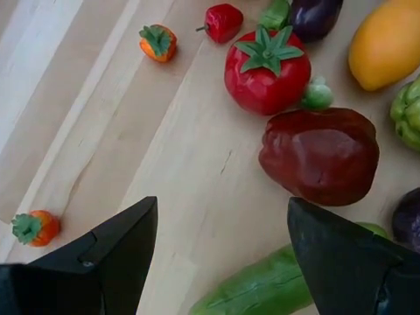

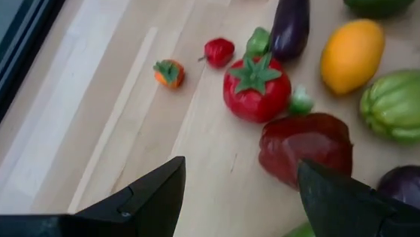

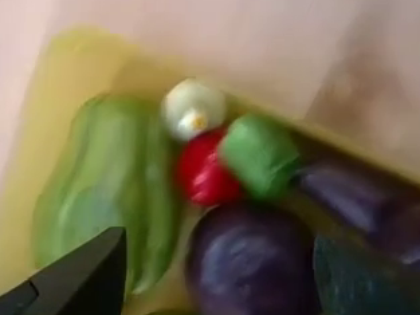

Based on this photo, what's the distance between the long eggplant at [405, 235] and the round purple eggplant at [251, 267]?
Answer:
2.3 inches
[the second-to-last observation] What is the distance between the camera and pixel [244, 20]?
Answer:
12.5 inches
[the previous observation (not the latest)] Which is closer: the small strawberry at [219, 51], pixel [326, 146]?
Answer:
Pixel [326, 146]
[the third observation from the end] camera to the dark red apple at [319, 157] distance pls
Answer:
7.6 inches
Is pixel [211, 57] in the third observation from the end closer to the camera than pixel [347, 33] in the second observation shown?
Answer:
No
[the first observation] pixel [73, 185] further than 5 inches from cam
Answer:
Yes
